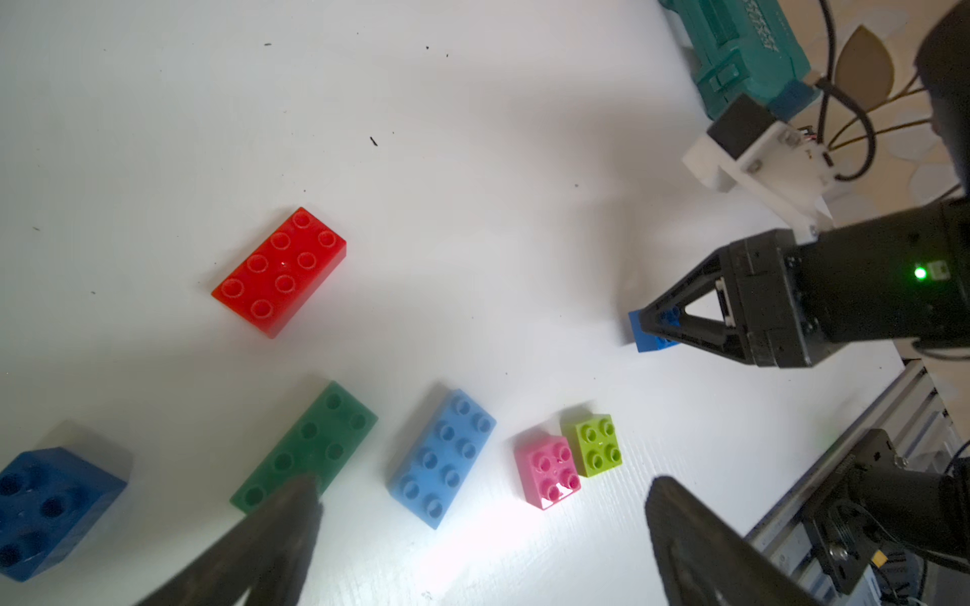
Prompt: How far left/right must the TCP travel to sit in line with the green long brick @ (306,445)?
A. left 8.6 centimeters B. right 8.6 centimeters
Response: A

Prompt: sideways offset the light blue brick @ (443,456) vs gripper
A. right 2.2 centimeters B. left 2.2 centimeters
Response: B

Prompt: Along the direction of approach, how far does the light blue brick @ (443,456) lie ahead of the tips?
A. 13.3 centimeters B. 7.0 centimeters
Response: B

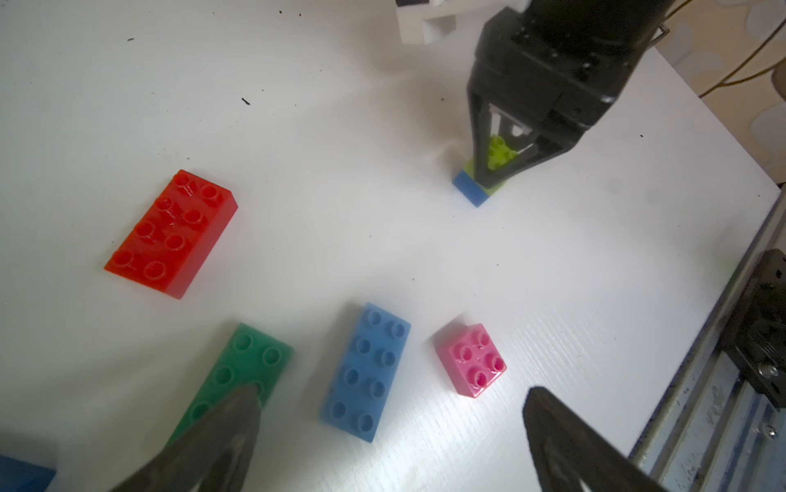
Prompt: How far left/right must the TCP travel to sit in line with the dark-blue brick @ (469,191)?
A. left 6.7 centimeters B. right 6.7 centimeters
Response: B

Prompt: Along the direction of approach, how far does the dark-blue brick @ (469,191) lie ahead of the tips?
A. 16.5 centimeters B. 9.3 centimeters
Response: A

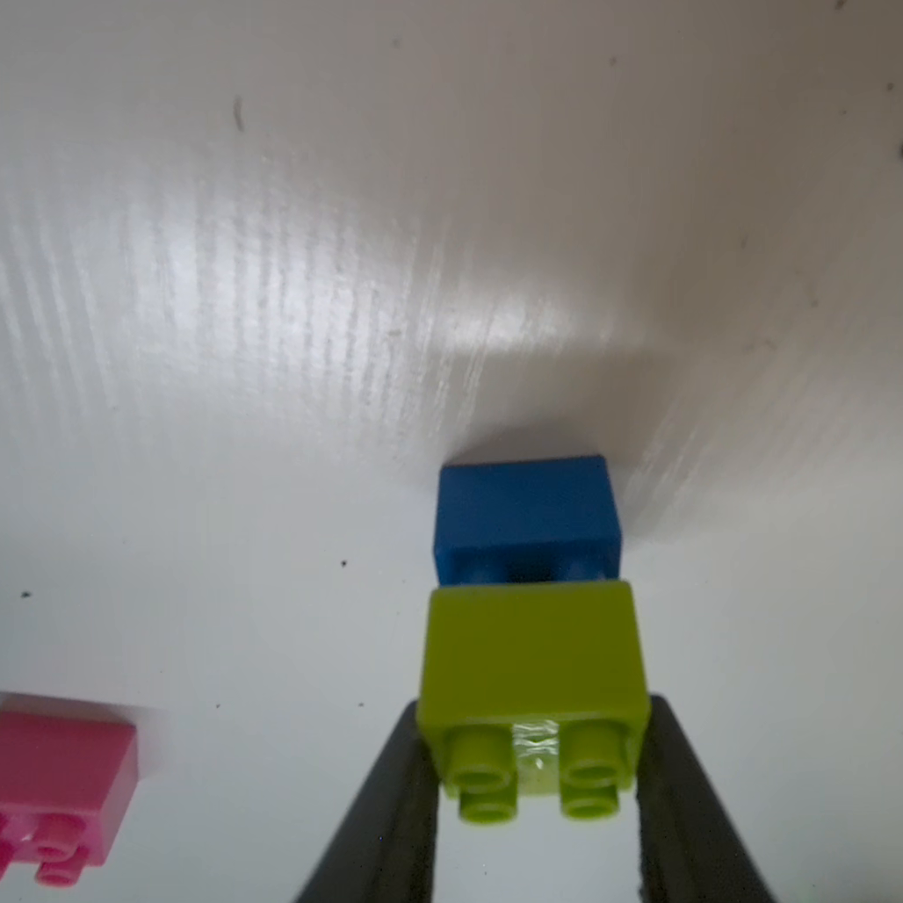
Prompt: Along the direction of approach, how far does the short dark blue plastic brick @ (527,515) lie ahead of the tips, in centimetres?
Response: 2.2 centimeters

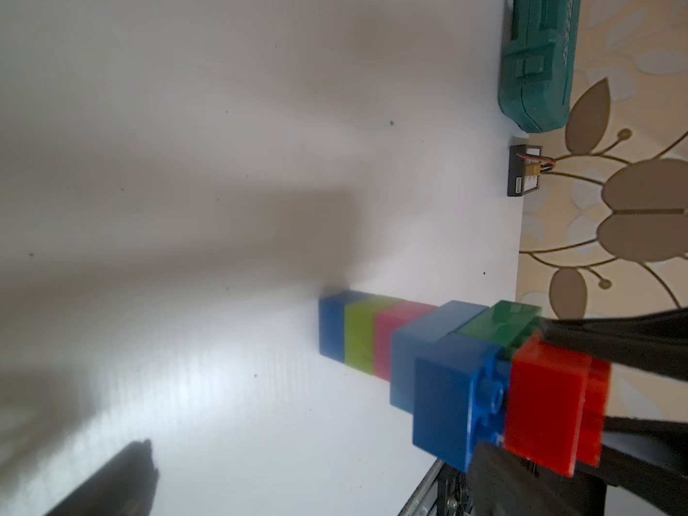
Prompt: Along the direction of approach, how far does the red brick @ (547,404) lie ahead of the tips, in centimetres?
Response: 1.5 centimeters

